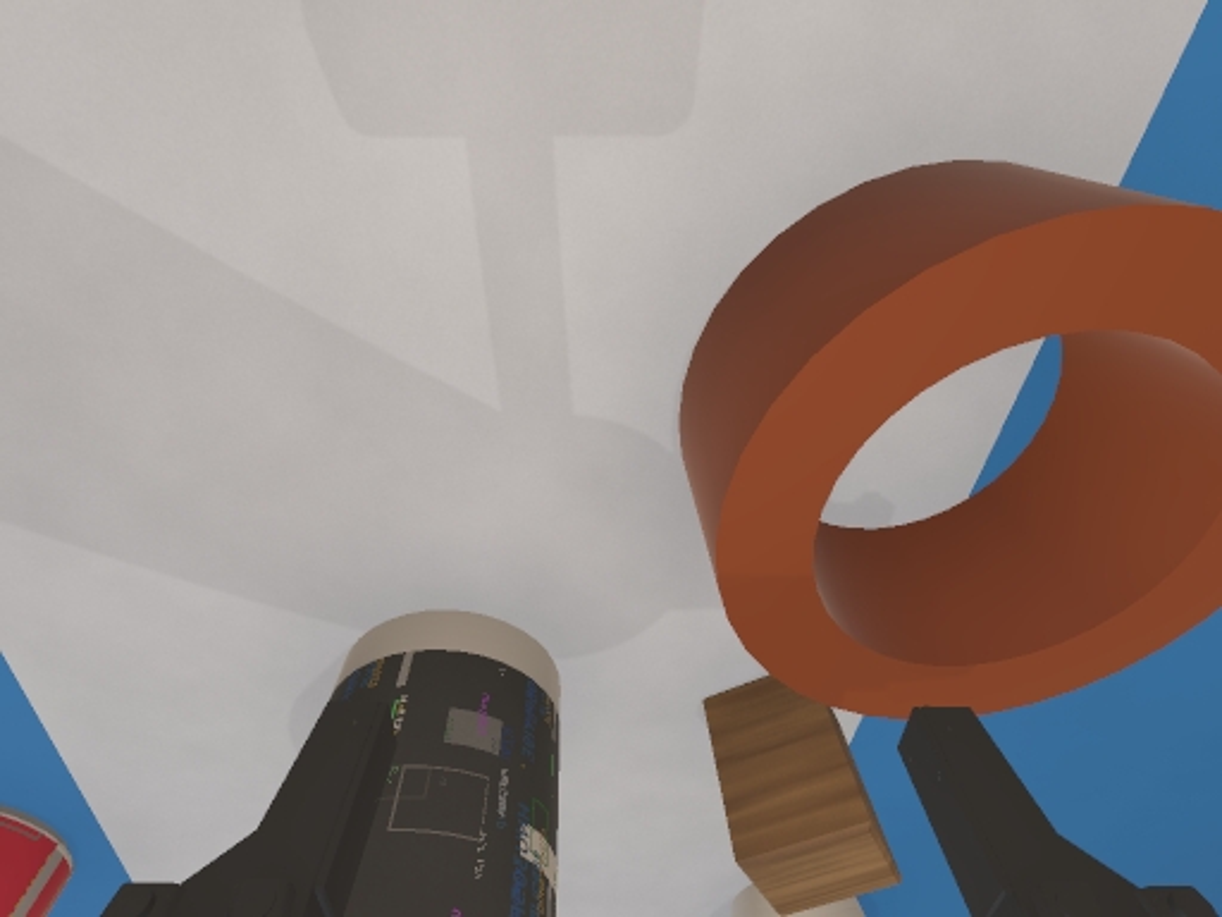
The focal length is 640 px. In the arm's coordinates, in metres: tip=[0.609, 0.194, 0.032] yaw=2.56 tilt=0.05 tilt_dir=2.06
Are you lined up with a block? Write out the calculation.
Block: pixel (795, 798)
Where the gripper would land: (624, 499)
Error right in the image ~ 0.047 m
Error up in the image ~ -0.071 m
Image right, in the arm's axes = (cos(yaw), sin(yaw)) = (cos(2.56), sin(2.56)) = (-0.836, 0.549)
Image up, in the arm's axes = (-sin(yaw), cos(yaw)) = (-0.549, -0.836)
Move = error right * image right + error up * image up = 0.047 * (-0.836, 0.549) + (-0.071) * (-0.549, -0.836) = (0.000, 0.085) m
Target = tip + move = (0.609, 0.194) + (0.000, 0.085) = (0.609, 0.279) m
Length of the move = sqrt(0.000**2 + 0.085**2) = 0.085 m
Lined up (within 0.02 m)? 0.085 >= 0.02, so no
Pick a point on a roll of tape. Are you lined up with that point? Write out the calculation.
Roll of tape: pixel (1051, 524)
Where the gripper would land: (624, 499)
Error right in the image ~ 0.100 m
Error up in the image ~ 0.007 m (measured parallel to the ground, though from here the point appears below the landing spot)
Image right, in the arm's axes = (cos(yaw), sin(yaw)) = (cos(2.56), sin(2.56)) = (-0.836, 0.549)
Image up, in the arm's axes = (-sin(yaw), cos(yaw)) = (-0.549, -0.836)
Move = error right * image right + error up * image up = 0.100 * (-0.836, 0.549) + 0.007 * (-0.549, -0.836) = (-0.087, 0.049) m
Target = tip + move = (0.609, 0.194) + (-0.087, 0.049) = (0.522, 0.243) m
Length of the move = sqrt((-0.087)**2 + 0.049**2) = 0.100 m
Lined up (within 0.02 m)? 0.100 >= 0.02, so no
